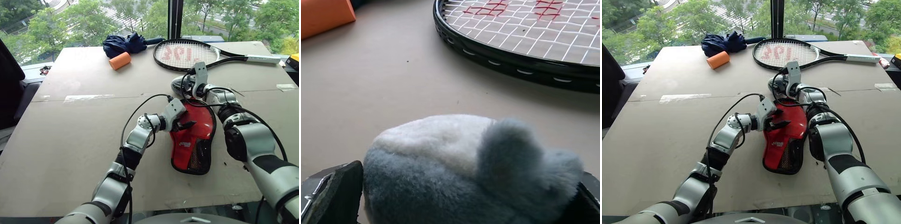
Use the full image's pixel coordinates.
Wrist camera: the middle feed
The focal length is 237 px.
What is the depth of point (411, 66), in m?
0.217
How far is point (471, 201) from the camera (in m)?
0.068
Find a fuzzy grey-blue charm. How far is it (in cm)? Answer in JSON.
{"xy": [462, 198], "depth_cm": 6.8}
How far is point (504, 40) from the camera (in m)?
0.195
